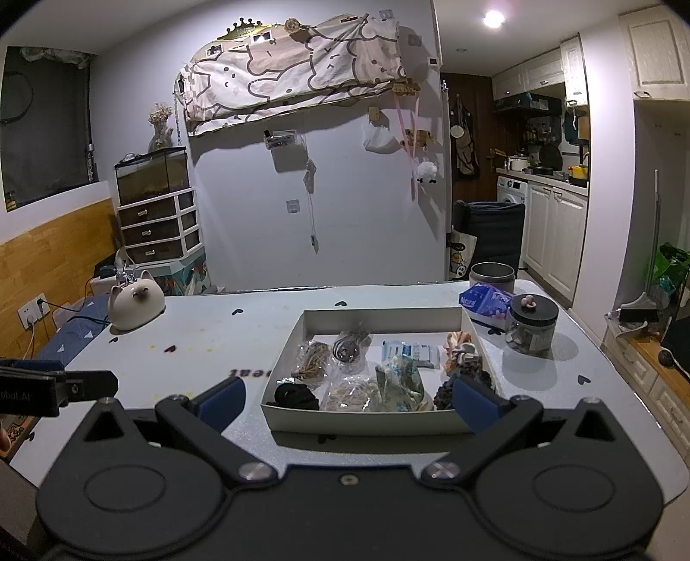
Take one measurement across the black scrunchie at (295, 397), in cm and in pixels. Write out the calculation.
Actual span: about 6.1 cm
Edges: (274, 394), (316, 398)
Span in pixels = sqrt((316 - 274)^2 + (398 - 394)^2) = 42 px
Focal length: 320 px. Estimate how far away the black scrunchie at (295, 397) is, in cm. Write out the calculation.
Depth = focal length * actual span / span in pixels = 320 * 6.1 / 42 = 46.5 cm
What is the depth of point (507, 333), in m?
0.567
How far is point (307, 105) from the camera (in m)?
1.131
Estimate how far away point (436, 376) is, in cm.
50.5
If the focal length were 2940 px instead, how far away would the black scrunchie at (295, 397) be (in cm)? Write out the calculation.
Depth = focal length * actual span / span in pixels = 2940 * 6.1 / 42 = 427.0 cm
